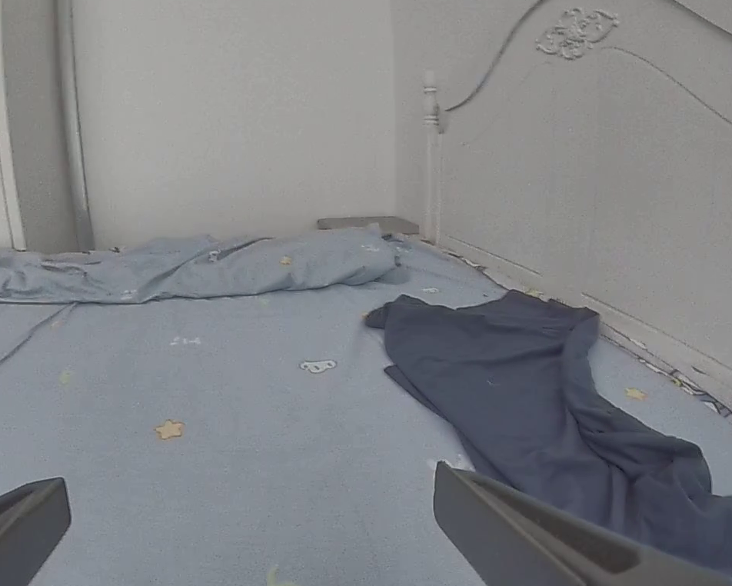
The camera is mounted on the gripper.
If you measured straight from the spot at pixel x=430, y=168 to the spot at pixel x=132, y=88 with a ruler, what would you get in metres? Format: JSON
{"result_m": 1.37}
If you measured straight from the spot at pixel x=18, y=33 to the spot at pixel x=229, y=16 with a ruler, what would you get in metres? Format: JSON
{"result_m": 0.94}
If you measured straight from the spot at pixel x=404, y=111 to the spot at pixel x=558, y=501 with a ruler, what would you get in metres? Format: JSON
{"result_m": 1.74}
Would you say the spot at pixel x=380, y=150 sits under 3 m away from the camera? Format: JSON
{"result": true}
In terms of distance to the camera, which is greater: the spot at pixel x=430, y=168 or the spot at pixel x=558, y=501? Format: JSON
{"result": "spot at pixel x=430, y=168"}
Where along the depth axis is the spot at pixel x=229, y=16, counting from the camera in metres? Format: JSON
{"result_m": 1.53}
